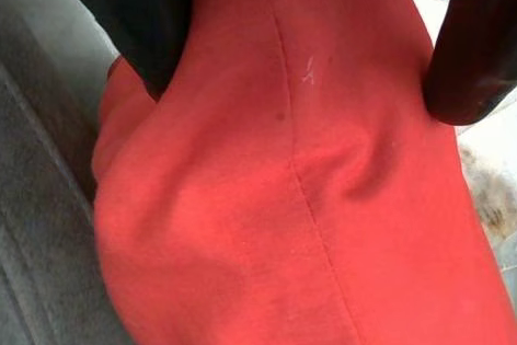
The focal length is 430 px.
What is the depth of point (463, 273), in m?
0.110
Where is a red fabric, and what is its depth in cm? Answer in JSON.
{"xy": [294, 249], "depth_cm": 8.0}
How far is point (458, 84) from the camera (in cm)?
8.5
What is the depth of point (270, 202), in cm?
7.7
